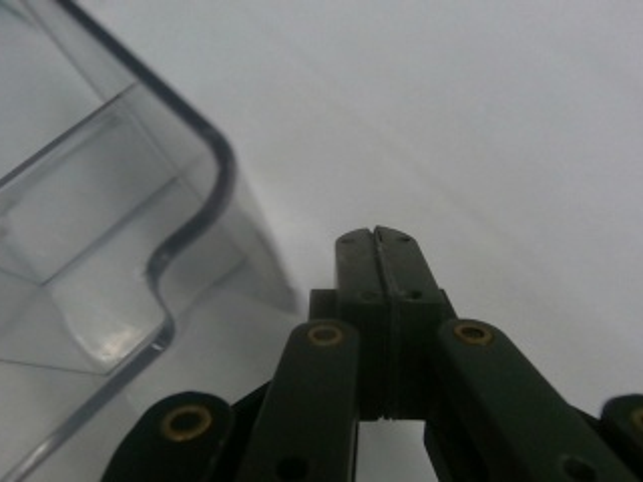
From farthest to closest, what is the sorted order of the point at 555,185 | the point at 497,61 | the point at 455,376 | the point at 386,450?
1. the point at 497,61
2. the point at 555,185
3. the point at 386,450
4. the point at 455,376

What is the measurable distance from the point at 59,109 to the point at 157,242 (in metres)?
0.081

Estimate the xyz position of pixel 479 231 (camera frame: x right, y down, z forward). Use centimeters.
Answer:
(5.3, -0.3, 14.6)

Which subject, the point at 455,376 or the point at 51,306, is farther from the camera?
the point at 51,306

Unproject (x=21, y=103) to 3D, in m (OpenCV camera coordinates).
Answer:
(-0.128, -0.059, 0.188)

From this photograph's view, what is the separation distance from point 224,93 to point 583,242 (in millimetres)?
145

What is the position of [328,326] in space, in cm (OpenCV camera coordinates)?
(0.1, 1.5, 7.5)

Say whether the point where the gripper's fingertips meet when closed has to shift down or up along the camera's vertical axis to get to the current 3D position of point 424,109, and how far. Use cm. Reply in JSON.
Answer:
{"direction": "up", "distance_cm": 5.7}

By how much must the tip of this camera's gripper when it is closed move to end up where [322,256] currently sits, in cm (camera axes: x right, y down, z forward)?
(-1.1, -0.1, 3.6)

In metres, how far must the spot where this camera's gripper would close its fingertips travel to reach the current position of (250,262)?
0.052

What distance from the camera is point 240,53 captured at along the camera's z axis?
187mm

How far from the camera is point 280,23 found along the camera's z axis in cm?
19.1

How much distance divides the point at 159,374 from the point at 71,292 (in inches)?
1.77

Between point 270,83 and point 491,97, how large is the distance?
0.088m

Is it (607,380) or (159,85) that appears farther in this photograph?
(159,85)

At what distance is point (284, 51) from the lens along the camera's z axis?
0.607 feet

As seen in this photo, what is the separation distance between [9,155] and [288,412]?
18.1 centimetres

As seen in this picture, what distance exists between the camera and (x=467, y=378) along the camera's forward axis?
62mm

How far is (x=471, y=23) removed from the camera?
18.2 centimetres

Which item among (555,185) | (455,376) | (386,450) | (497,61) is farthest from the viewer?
(497,61)

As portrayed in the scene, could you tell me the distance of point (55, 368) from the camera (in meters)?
0.142

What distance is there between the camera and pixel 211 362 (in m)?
0.138

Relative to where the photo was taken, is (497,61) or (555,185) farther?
(497,61)

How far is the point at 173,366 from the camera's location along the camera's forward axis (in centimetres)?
13.9

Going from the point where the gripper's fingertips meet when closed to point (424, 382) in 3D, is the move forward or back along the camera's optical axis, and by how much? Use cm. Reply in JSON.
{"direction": "back", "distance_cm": 3.5}

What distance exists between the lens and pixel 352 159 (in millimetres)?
162

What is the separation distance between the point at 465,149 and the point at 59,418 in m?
0.162
